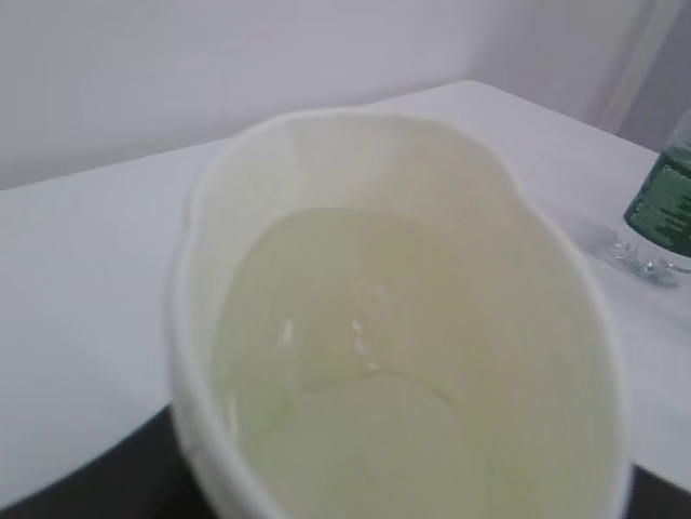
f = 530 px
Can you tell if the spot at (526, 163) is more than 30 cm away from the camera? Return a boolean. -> true
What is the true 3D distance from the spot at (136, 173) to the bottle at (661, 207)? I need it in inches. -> approximately 13.1 in
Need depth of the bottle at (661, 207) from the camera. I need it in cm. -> approximately 33.8 cm
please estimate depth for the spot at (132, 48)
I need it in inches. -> approximately 12.7 in
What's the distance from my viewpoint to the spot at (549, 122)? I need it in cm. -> approximately 60.3 cm
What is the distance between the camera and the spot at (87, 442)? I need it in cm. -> approximately 18.3 cm
